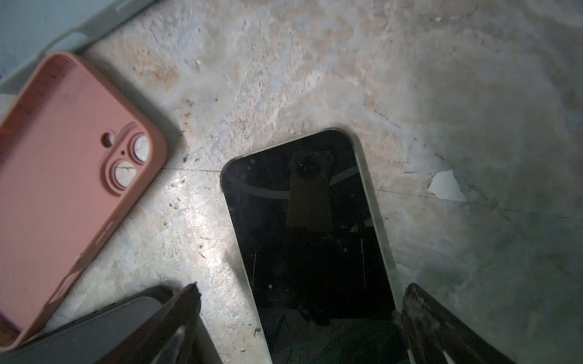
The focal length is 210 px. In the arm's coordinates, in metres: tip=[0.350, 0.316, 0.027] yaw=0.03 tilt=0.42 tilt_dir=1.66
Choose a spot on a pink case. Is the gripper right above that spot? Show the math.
Pink case: pixel (65, 201)
Going straight down, the gripper lands at: (298, 278)
Gap right in the picture ≈ -0.131 m
Gap up in the picture ≈ 0.038 m
Picture right, in the arm's axes = (cos(yaw), sin(yaw)) = (cos(0.03), sin(0.03)) = (1.000, 0.030)
Picture up, in the arm's axes = (-sin(yaw), cos(yaw)) = (-0.030, 1.000)
Move = gap right × picture right + gap up × picture up = -0.131 × (1.000, 0.030) + 0.038 × (-0.030, 1.000) = (-0.132, 0.034) m
Goal = tip + move = (0.350, 0.316) + (-0.132, 0.034) = (0.218, 0.350) m
Distance to move = √((-0.132)² + 0.034²) = 0.136 m
Lined up (within 0.02 m)? 0.136 ≥ 0.02, so no
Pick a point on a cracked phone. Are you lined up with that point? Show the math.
Cracked phone: pixel (306, 219)
Going straight down, the gripper lands at: (298, 278)
Gap right in the picture ≈ 0.005 m
Gap up in the picture ≈ 0.030 m
Picture right, in the arm's axes = (cos(yaw), sin(yaw)) = (cos(0.03), sin(0.03)) = (1.000, 0.030)
Picture up, in the arm's axes = (-sin(yaw), cos(yaw)) = (-0.030, 1.000)
Move = gap right × picture right + gap up × picture up = 0.005 × (1.000, 0.030) + 0.030 × (-0.030, 1.000) = (0.004, 0.030) m
Goal = tip + move = (0.350, 0.316) + (0.004, 0.030) = (0.354, 0.346) m
Distance to move = √(0.004² + 0.030²) = 0.030 m
Lined up (within 0.02 m)? 0.030 ≥ 0.02, so no
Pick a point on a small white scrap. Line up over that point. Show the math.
Small white scrap: pixel (444, 187)
Going straight down, the gripper lands at: (298, 278)
Gap right in the picture ≈ 0.077 m
Gap up in the picture ≈ 0.045 m
Picture right, in the arm's axes = (cos(yaw), sin(yaw)) = (cos(0.03), sin(0.03)) = (1.000, 0.030)
Picture up, in the arm's axes = (-sin(yaw), cos(yaw)) = (-0.030, 1.000)
Move = gap right × picture right + gap up × picture up = 0.077 × (1.000, 0.030) + 0.045 × (-0.030, 1.000) = (0.076, 0.047) m
Goal = tip + move = (0.350, 0.316) + (0.076, 0.047) = (0.426, 0.363) m
Distance to move = √(0.076² + 0.047²) = 0.089 m
Lined up before moving (within 0.02 m)? 0.089 ≥ 0.02, so no
